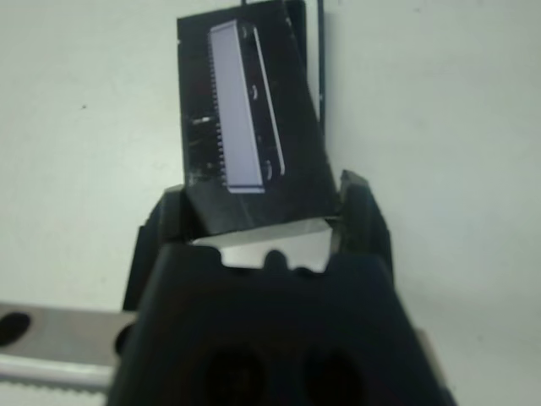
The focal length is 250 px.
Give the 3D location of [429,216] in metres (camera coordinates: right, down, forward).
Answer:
(0.096, 0.007, 0.137)

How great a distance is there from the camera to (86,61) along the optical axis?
0.193 meters

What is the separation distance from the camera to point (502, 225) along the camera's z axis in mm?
130

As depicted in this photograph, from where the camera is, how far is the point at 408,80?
14.7cm

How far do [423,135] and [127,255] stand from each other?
0.647 ft

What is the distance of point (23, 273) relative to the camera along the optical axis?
7.05 inches

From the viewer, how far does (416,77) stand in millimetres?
147

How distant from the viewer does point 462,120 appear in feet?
0.456

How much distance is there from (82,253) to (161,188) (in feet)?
0.238

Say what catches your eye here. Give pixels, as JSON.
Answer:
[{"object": "lid", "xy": [245, 128]}]

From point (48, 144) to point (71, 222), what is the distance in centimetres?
6.6

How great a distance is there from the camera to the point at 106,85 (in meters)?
0.187

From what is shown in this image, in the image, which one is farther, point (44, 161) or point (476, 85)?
point (44, 161)

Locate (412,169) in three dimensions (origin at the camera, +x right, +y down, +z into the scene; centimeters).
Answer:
(8.9, -2.0, 14.1)

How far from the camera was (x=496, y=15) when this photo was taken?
14.2cm

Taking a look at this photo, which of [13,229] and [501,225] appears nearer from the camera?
[501,225]

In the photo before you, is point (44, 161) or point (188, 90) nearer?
point (188, 90)

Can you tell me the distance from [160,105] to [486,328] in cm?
23.5
